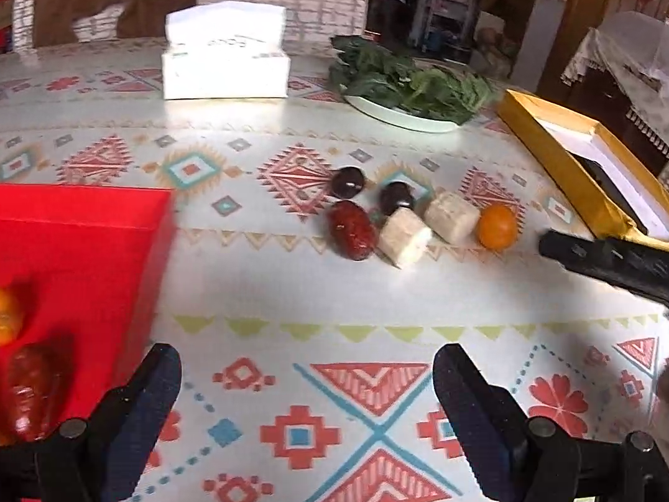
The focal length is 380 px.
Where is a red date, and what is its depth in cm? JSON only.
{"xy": [352, 231], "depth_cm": 23.9}
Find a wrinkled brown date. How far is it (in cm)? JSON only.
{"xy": [35, 376], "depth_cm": 13.5}
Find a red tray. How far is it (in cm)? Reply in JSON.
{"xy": [83, 255], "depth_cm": 22.1}
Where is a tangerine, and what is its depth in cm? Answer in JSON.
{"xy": [497, 231], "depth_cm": 26.2}
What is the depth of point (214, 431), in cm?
16.3
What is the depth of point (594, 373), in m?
0.20
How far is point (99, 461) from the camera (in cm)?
6.2
